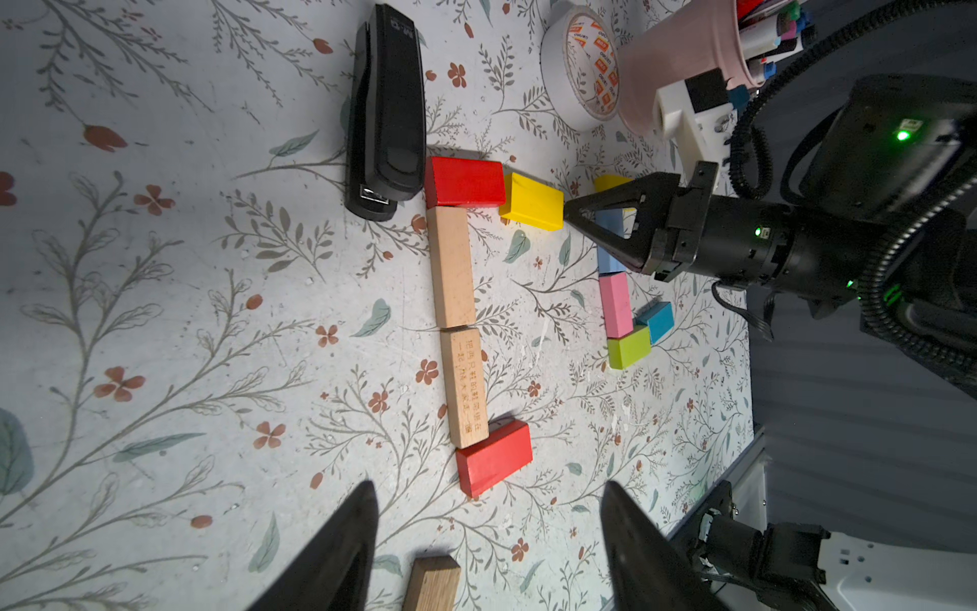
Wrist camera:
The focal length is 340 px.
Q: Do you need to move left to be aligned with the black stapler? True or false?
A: True
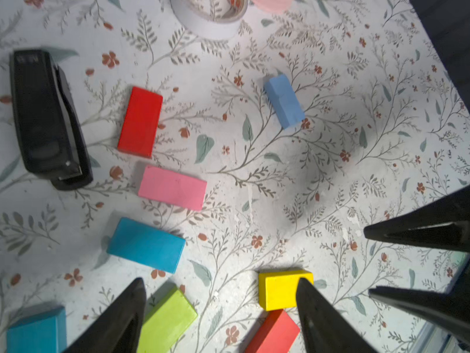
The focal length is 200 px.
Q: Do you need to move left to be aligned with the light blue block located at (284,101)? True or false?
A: False
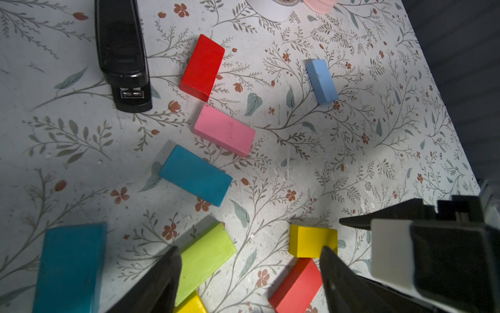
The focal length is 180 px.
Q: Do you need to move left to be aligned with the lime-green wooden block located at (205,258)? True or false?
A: True
